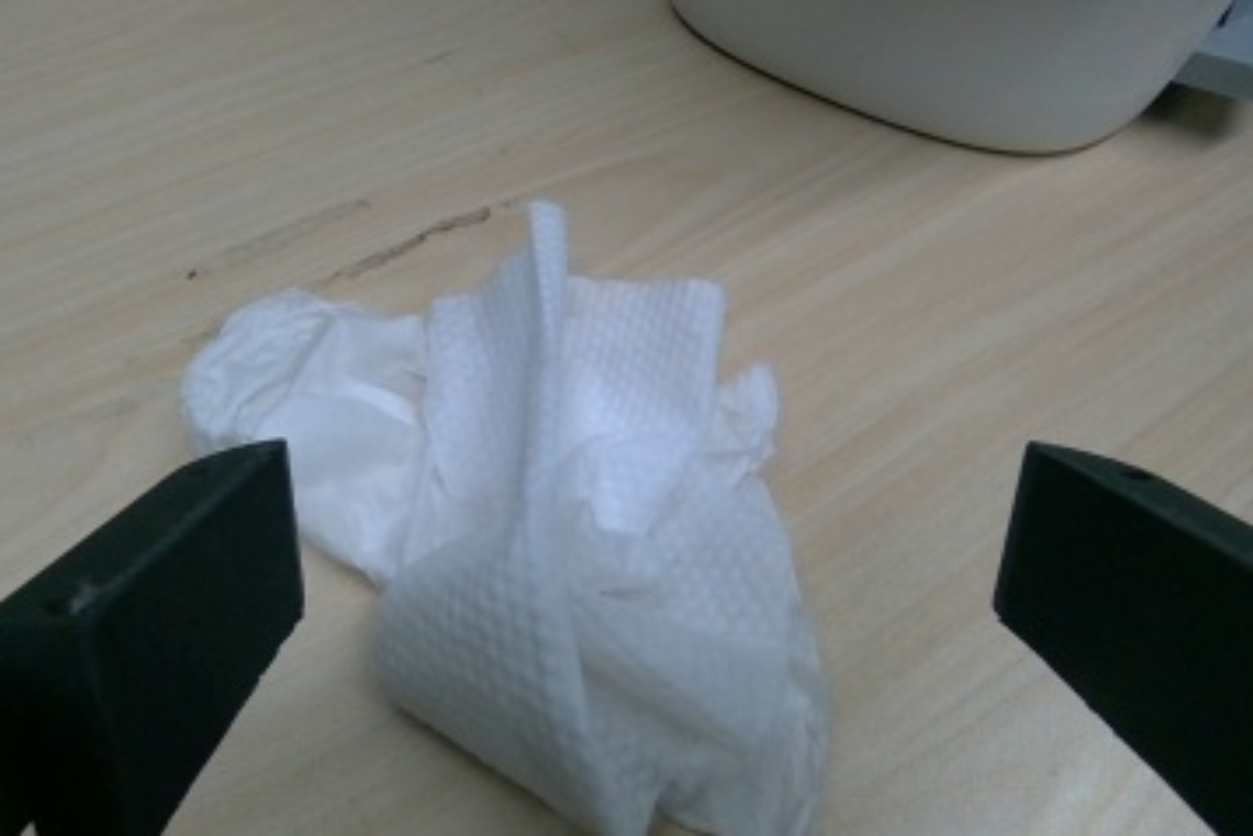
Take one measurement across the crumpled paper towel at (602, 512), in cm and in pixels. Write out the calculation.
True size ≈ 10.9 cm
Edges: (379, 676), (774, 387)
Size in the image = √((774 − 379)² + (676 − 387)²) = 489 px
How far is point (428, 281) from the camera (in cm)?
21.5
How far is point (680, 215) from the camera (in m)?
0.230
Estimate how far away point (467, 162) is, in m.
0.242
